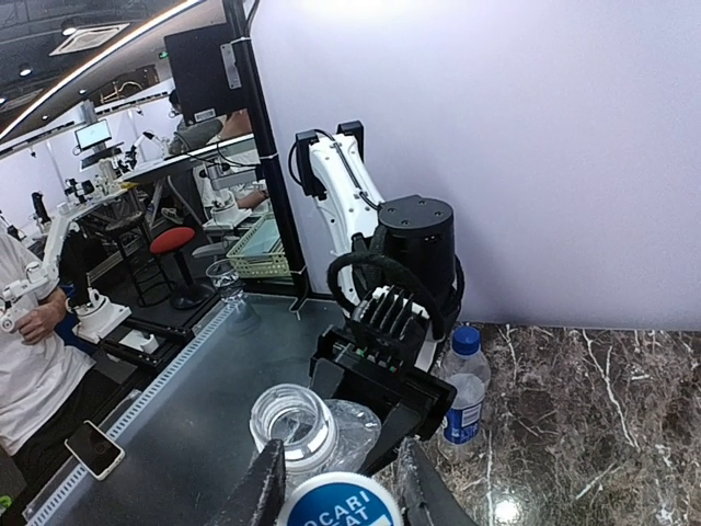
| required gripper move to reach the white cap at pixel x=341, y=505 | left by 0.0 centimetres, then down by 0.0 centimetres, then back by 1.6 centimetres |
